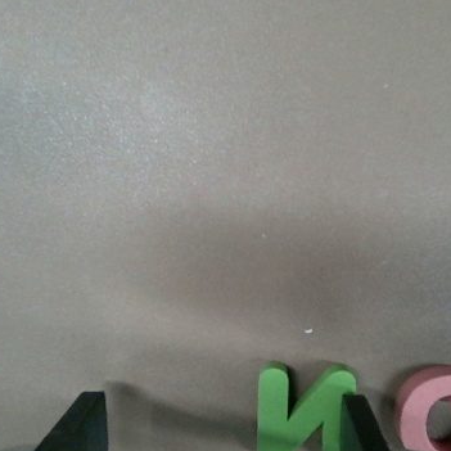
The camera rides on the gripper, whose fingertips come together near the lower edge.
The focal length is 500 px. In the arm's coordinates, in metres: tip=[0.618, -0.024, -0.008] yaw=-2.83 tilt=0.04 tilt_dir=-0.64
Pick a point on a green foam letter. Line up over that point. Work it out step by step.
Green foam letter: pixel (301, 414)
Where the gripper would land: (222, 430)
Gap right in the picture ≈ 0.026 m
Gap up in the picture ≈ 0.008 m
Picture right, in the arm's axes = (cos(yaw), sin(yaw)) = (cos(-2.83), sin(-2.83)) = (-0.952, -0.307)
Picture up, in the arm's axes = (-sin(yaw), cos(yaw)) = (0.307, -0.952)
Move = gap right × picture right + gap up × picture up = 0.026 × (-0.952, -0.307) + 0.008 × (0.307, -0.952) = (-0.022, -0.016) m
Target = tip + move = (0.618, -0.024) + (-0.022, -0.016) = (0.596, -0.040) m
Length of the move = √((-0.022)² + (-0.016)²) = 0.027 m
Lined up already (within 0.02 m)? 0.027 ≥ 0.02, so no
